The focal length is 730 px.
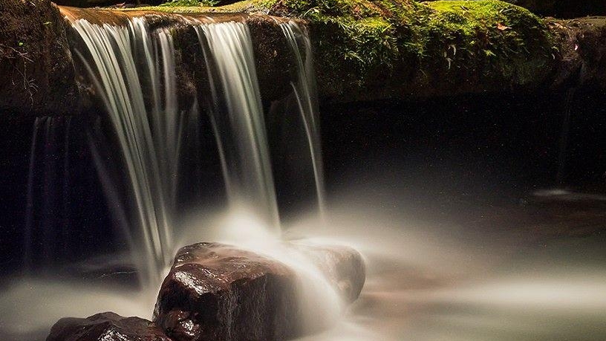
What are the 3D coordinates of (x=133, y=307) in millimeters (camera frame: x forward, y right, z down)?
(5178, -1256, 1007)

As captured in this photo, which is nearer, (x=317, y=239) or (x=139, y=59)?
(x=139, y=59)

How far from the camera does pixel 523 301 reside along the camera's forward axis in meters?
5.44

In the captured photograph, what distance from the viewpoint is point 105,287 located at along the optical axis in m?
5.60

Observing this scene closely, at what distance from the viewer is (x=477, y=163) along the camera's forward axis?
9868mm

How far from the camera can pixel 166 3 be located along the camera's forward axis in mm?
11451

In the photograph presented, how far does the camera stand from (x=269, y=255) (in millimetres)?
4922

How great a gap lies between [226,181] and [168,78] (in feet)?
4.28

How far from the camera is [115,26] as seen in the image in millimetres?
5341

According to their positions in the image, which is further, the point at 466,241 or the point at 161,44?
the point at 466,241

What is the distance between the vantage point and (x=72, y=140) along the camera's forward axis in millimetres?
6233

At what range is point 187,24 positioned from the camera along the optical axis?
5846 millimetres

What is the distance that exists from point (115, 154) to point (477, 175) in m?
5.72

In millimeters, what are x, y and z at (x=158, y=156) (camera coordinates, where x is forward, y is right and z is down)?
(5694, -1159, -111)

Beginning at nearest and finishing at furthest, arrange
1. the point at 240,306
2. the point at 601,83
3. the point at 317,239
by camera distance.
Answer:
the point at 240,306 < the point at 317,239 < the point at 601,83

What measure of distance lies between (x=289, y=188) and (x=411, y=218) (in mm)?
1852

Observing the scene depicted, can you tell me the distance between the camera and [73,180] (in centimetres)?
636

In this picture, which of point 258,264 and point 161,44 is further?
point 161,44

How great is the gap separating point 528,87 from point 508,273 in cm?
293

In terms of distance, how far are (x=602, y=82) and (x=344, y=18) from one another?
12.8 ft

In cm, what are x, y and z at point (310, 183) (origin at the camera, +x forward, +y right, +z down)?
(770, 5, 15)

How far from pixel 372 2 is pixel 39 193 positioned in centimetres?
369

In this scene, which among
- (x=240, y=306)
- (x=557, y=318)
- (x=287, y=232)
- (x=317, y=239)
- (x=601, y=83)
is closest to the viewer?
(x=240, y=306)
